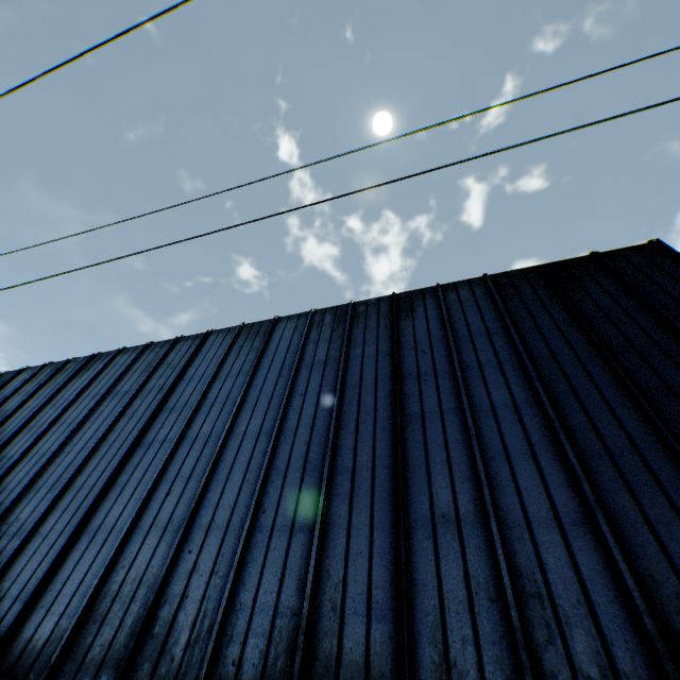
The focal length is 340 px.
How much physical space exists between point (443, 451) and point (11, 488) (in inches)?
462

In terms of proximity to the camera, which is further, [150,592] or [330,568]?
[150,592]

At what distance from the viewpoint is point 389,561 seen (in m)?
5.33

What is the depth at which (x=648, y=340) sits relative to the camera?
702 centimetres

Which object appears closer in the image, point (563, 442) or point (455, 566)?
point (455, 566)

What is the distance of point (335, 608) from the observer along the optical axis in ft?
16.6

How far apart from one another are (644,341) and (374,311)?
652 cm

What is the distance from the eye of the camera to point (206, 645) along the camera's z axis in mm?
5195

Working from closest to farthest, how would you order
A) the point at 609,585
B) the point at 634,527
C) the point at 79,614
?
the point at 609,585 → the point at 634,527 → the point at 79,614

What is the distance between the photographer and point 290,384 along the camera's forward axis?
9180mm

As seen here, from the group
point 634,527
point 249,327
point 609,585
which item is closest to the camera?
point 609,585

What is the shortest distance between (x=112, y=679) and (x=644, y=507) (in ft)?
27.5

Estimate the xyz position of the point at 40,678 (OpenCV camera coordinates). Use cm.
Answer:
(-477, 540, 542)

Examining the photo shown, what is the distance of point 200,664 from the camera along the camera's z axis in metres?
5.04

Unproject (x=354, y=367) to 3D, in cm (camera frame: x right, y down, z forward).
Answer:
(38, 73, 911)

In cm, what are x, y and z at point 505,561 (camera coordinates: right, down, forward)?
(238, 319, 489)

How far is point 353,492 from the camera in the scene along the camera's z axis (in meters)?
6.39

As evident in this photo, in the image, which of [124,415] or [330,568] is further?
[124,415]

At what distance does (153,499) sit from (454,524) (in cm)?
647

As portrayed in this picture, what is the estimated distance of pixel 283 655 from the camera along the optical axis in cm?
483

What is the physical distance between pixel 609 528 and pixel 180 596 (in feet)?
22.6

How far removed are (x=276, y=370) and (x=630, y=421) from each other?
8062mm

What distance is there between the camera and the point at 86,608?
242 inches
